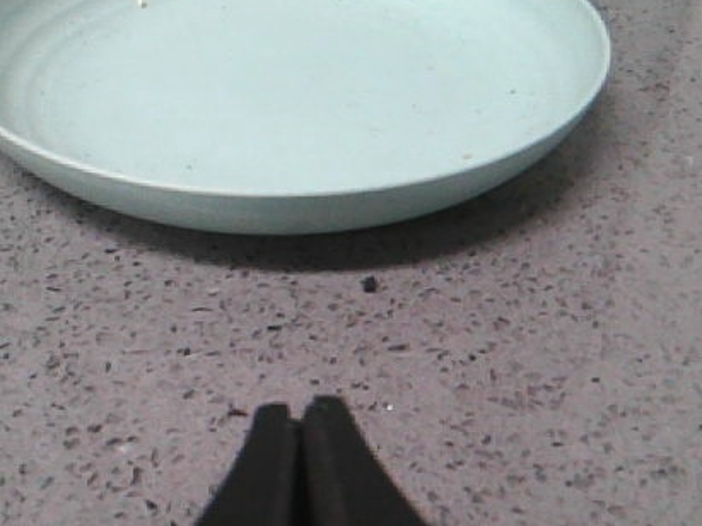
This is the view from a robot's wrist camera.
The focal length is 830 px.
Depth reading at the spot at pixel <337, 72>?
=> 284 millimetres
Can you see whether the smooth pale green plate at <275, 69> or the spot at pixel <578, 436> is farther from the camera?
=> the smooth pale green plate at <275, 69>
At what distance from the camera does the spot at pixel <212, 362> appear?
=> 184 millimetres
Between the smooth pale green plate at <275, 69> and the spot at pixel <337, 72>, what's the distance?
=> 21 millimetres
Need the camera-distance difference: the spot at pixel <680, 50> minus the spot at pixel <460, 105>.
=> 47 millimetres
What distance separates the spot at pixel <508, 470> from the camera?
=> 167 millimetres
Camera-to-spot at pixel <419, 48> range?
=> 300 millimetres
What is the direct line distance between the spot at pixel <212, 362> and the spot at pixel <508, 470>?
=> 66 millimetres
